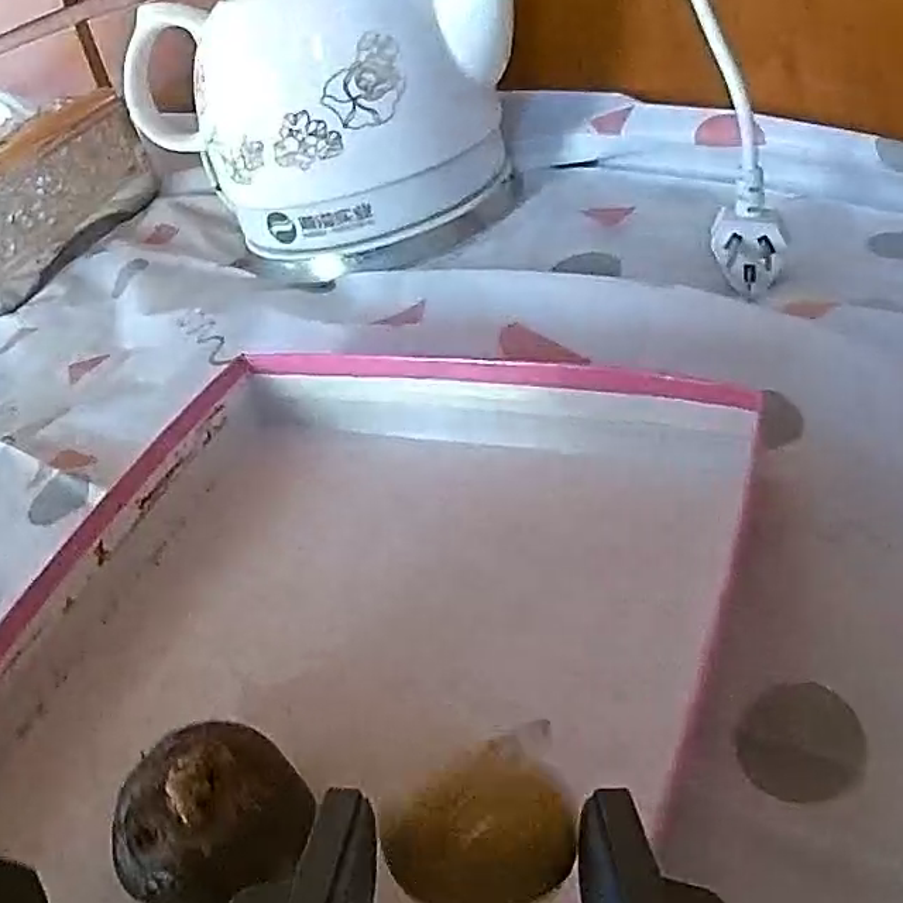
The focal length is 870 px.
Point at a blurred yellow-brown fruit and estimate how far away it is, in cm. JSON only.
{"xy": [481, 826], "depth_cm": 10.9}
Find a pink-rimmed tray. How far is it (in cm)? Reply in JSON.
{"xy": [157, 473], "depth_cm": 27.4}
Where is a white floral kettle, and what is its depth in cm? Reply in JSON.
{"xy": [354, 120], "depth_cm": 34.2}
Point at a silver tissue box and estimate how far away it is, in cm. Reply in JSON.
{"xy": [23, 212], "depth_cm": 48.6}
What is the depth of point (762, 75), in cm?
38.0
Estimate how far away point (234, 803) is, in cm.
17.6
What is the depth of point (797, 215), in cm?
36.1
